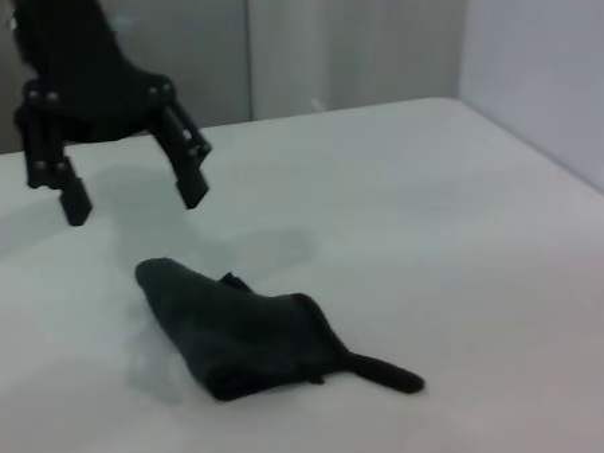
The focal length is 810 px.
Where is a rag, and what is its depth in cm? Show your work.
Location: (255, 332)
Edge pixels: (155, 317), (418, 391)
Size in the image = √((418 - 155)² + (391 - 317)²) = 273 px
Physical size ≈ 16.3 cm
Distance = focal length · physical size / size in the image = 810 · 16.3 / 273 = 48.4 cm
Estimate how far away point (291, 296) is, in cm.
48.6
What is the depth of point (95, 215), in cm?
65.8
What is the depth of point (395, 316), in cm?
51.8
